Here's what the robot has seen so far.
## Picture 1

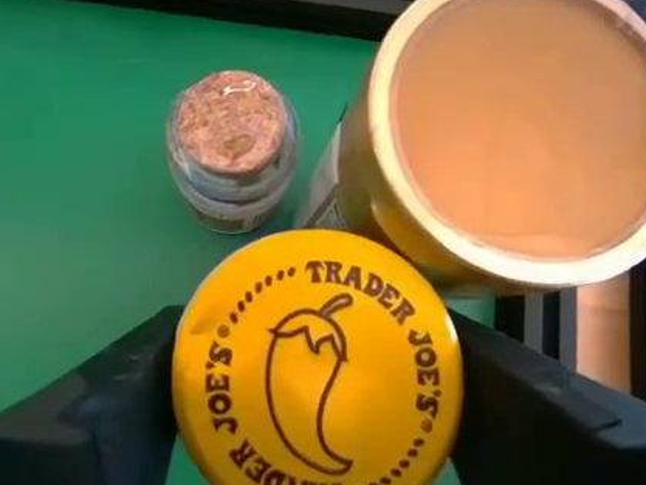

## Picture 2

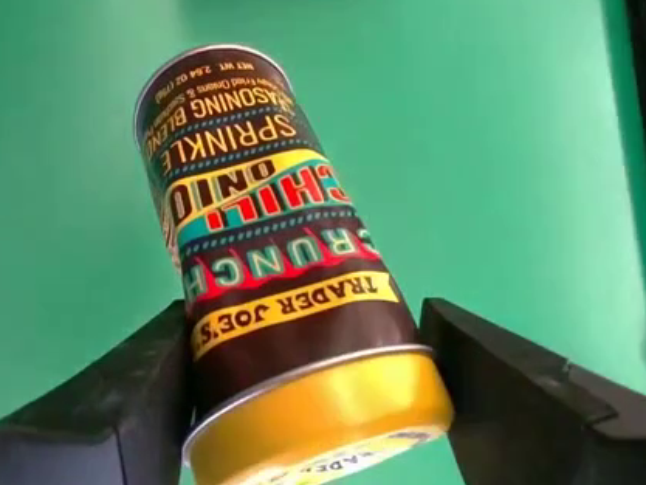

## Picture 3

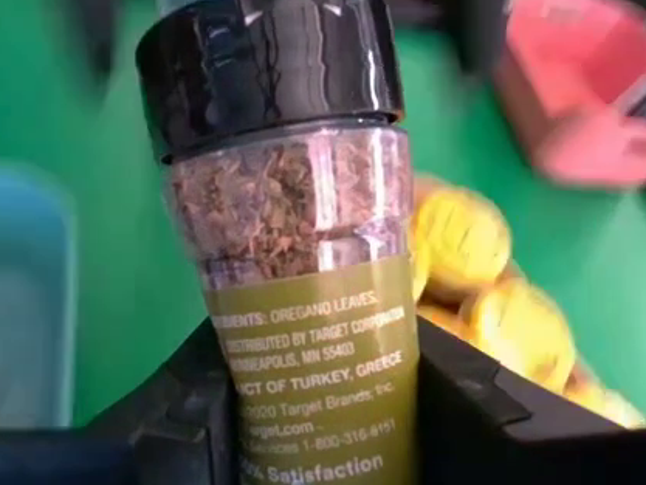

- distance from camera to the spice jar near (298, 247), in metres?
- ~0.069 m.
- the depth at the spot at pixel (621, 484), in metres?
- ~0.044 m.
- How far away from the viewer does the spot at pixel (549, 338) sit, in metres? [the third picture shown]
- ~0.232 m.
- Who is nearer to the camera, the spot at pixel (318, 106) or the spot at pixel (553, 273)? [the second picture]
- The spot at pixel (318, 106).
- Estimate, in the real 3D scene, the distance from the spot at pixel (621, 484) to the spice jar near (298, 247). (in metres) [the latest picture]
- ~0.042 m.
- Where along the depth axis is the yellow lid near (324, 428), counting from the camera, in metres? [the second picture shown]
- ~0.078 m.
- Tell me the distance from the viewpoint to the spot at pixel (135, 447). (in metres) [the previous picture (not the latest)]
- ~0.063 m.
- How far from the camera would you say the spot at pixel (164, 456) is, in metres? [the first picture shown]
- ~0.075 m.
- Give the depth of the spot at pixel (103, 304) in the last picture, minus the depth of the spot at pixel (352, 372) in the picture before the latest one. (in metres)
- 0.197 m.
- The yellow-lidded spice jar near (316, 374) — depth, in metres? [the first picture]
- ~0.080 m.
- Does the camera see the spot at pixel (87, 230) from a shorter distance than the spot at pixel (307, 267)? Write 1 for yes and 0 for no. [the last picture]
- 0
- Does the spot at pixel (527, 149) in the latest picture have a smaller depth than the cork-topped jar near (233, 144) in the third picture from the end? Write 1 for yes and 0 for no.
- 0
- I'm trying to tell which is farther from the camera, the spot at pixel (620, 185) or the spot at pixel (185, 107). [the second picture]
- The spot at pixel (620, 185).
